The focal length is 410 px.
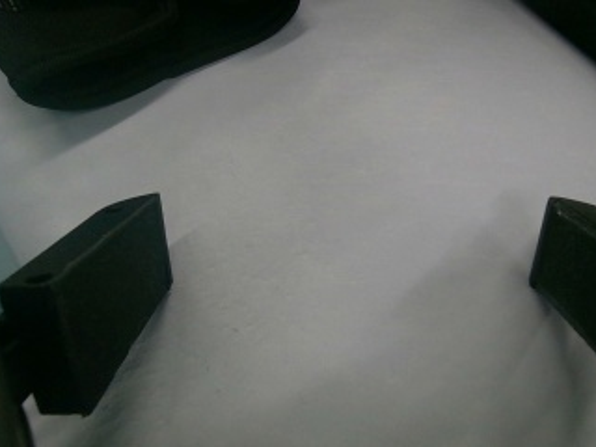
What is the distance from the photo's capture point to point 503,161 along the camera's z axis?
11.2 centimetres

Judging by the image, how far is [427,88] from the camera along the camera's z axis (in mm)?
124

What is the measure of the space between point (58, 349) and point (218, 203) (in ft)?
0.180

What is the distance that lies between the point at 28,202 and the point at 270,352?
0.077 meters

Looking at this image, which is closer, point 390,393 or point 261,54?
point 390,393

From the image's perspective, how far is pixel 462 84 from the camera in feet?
0.409

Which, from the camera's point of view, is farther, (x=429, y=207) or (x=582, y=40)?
(x=582, y=40)

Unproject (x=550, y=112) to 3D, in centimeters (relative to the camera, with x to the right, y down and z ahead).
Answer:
(7.8, -3.4, 11.9)

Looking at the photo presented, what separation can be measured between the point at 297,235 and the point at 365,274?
0.020 meters

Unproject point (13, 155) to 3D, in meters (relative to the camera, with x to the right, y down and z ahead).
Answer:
(-0.080, -0.019, 0.120)

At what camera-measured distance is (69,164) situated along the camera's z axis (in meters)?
0.118

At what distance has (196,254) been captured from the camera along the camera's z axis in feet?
0.344

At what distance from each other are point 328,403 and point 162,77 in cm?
10.6

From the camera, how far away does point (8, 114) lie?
0.126 metres

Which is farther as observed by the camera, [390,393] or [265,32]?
[265,32]

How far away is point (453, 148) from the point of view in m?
0.115

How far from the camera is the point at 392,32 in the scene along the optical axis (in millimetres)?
135
